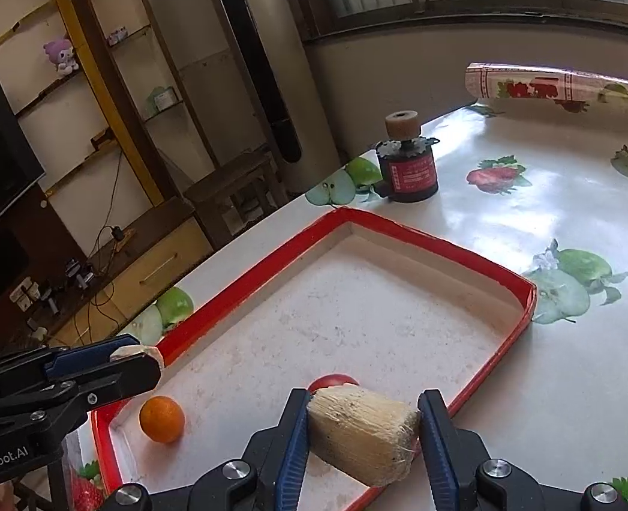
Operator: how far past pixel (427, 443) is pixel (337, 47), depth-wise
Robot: 169 cm
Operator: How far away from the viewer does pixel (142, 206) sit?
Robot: 200 cm
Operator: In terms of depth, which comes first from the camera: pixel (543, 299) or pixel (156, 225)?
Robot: pixel (543, 299)
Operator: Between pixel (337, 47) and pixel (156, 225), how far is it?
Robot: 133 cm
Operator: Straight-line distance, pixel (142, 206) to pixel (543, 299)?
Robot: 215 cm
